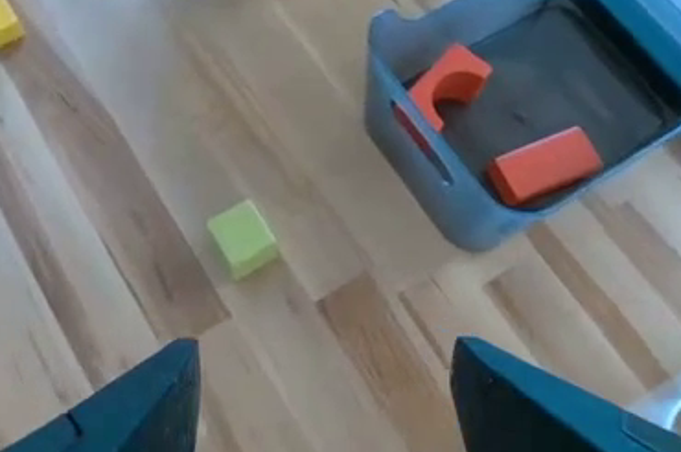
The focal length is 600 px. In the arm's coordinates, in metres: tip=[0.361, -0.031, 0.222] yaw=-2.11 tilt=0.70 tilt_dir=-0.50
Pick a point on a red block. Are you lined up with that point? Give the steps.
Red block: pixel (542, 168)
Where the gripper would land if lowered vertically: (308, 435)
Offset right in the picture ≈ 0.145 m
Offset up in the picture ≈ 0.158 m
Picture right, in the arm's axes = (cos(yaw), sin(yaw)) = (cos(-2.11), sin(-2.11)) = (-0.513, -0.858)
Picture up, in the arm's axes = (-sin(yaw), cos(yaw)) = (0.858, -0.513)
Move = offset right × picture right + offset up × picture up = 0.145 × (-0.513, -0.858) + 0.158 × (0.858, -0.513) = (0.061, -0.205) m
Goal = tip + move = (0.361, -0.031) + (0.061, -0.205) = (0.422, -0.236) m
Distance to move = √(0.061² + (-0.205)²) = 0.214 m
Lined up (within 0.02 m)? 0.214 ≥ 0.02, so no
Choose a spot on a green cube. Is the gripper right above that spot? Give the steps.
Green cube: pixel (238, 228)
Where the gripper would land if lowered vertically: (308, 435)
Offset right in the picture ≈ -0.039 m
Offset up in the picture ≈ 0.110 m
Picture right, in the arm's axes = (cos(yaw), sin(yaw)) = (cos(-2.11), sin(-2.11)) = (-0.513, -0.858)
Picture up, in the arm's axes = (-sin(yaw), cos(yaw)) = (0.858, -0.513)
Move = offset right × picture right + offset up × picture up = -0.039 × (-0.513, -0.858) + 0.110 × (0.858, -0.513) = (0.114, -0.023) m
Goal = tip + move = (0.361, -0.031) + (0.114, -0.023) = (0.475, -0.054) m
Distance to move = √(0.114² + (-0.023)²) = 0.116 m
Lined up (within 0.02 m)? 0.116 ≥ 0.02, so no
